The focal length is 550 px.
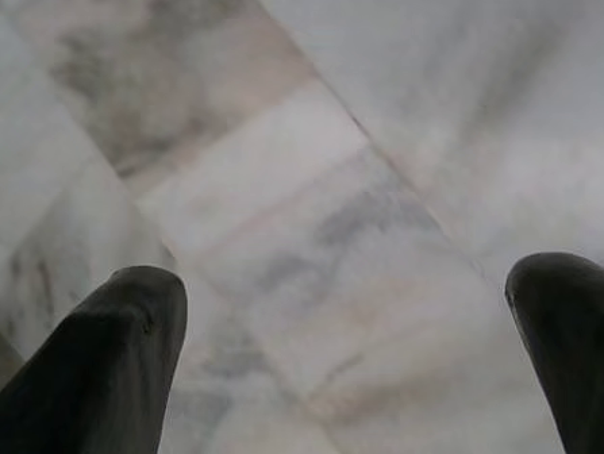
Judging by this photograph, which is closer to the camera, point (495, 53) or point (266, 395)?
point (495, 53)

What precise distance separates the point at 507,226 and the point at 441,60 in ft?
0.66

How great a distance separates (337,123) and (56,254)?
48.2cm

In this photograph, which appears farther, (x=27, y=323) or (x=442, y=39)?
(x=27, y=323)

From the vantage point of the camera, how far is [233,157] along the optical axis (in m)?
0.72

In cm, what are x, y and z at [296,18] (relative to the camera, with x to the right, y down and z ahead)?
(-0.6, -25.4, 68.9)

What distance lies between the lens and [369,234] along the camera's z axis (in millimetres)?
655

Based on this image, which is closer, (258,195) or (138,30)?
(258,195)

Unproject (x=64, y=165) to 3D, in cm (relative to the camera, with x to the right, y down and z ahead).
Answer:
(-35.5, -9.1, 84.4)

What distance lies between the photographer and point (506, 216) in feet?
1.98

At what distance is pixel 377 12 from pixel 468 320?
37.1 centimetres

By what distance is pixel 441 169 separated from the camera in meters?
0.63

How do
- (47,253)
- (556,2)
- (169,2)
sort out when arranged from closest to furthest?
(556,2), (169,2), (47,253)

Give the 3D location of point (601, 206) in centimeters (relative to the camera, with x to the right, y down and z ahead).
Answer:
(31.6, -2.2, 57.1)

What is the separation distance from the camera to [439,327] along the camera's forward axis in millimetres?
626

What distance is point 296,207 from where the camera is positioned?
68.7 centimetres

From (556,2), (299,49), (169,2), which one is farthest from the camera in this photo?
(169,2)

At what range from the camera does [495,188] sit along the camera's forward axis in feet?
1.99

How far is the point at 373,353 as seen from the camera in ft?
2.14

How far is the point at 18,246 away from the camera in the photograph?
874mm

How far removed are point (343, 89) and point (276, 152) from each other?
0.367 ft

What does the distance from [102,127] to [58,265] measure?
0.719ft

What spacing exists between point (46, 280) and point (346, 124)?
52.5 cm
